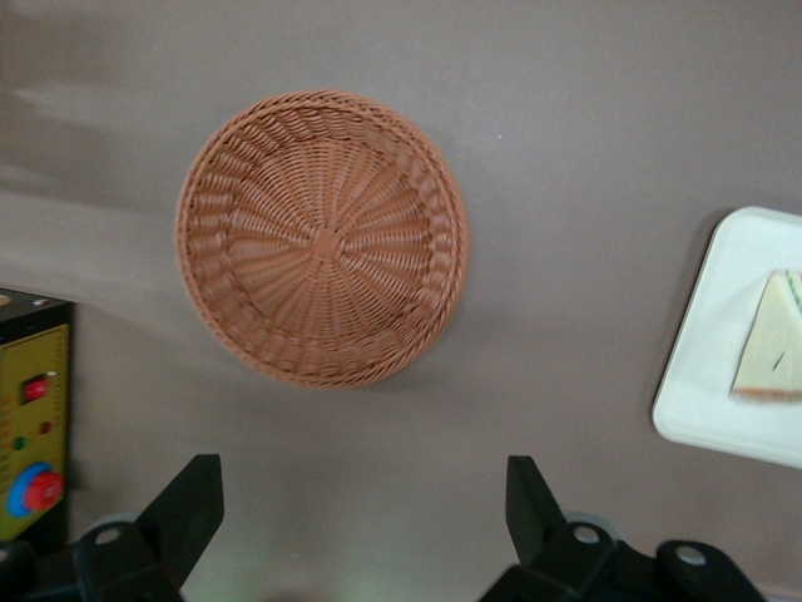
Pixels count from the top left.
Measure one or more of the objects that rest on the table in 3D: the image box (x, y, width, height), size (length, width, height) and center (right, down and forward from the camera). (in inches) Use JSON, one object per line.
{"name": "brown wicker basket", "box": [177, 90, 292, 298], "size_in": [11.1, 11.0, 2.2], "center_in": [-3.1, -2.3, 20.0]}

